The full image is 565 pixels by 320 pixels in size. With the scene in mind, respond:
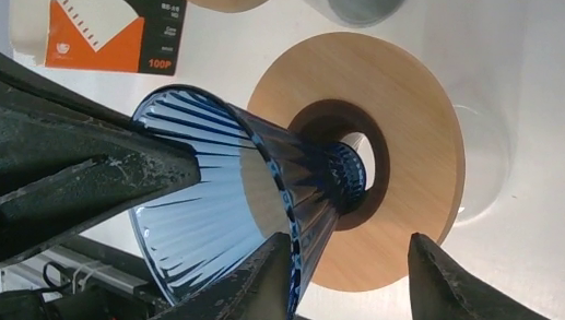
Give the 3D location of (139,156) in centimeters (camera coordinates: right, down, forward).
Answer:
(-5.2, -0.1, 18.4)

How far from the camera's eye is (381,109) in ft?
0.650

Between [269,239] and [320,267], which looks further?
[320,267]

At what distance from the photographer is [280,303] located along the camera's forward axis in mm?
116

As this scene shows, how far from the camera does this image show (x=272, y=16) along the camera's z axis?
427 millimetres

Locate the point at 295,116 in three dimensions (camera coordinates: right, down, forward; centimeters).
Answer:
(0.7, -2.1, 22.9)

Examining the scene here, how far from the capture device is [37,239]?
0.180 meters

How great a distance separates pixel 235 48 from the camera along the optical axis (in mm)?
461

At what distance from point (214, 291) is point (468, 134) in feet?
0.871

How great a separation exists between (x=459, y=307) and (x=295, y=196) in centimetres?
7.1

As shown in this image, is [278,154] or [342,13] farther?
[342,13]

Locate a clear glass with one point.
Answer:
(486, 160)

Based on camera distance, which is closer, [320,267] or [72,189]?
[72,189]

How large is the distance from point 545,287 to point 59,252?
642 mm

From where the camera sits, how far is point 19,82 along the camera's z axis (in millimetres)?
171

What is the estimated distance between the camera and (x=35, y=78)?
178mm

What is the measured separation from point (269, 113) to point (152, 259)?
8.8 cm

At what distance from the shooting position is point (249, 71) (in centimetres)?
45.0

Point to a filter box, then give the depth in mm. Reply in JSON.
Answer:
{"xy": [106, 7], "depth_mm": 442}
